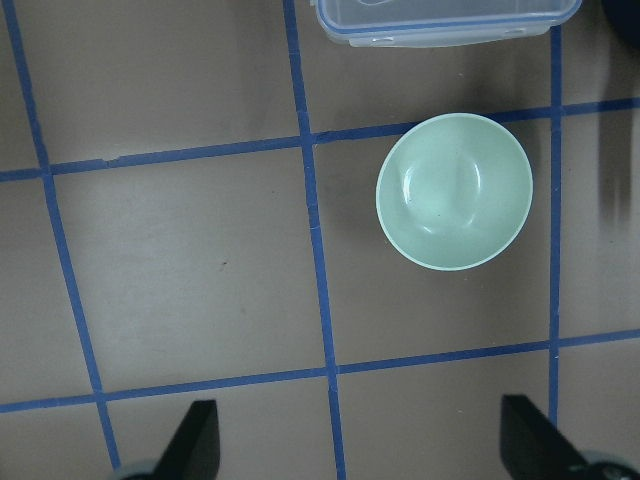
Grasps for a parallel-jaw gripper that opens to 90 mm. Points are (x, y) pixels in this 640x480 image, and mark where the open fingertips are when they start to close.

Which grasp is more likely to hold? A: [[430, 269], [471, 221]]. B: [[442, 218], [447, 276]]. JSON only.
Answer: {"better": "B", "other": "slips"}

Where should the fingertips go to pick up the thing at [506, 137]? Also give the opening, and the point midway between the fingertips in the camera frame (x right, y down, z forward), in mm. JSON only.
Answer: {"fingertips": [[452, 215], [536, 209]], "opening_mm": 78, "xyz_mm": [158, -25, 427]}

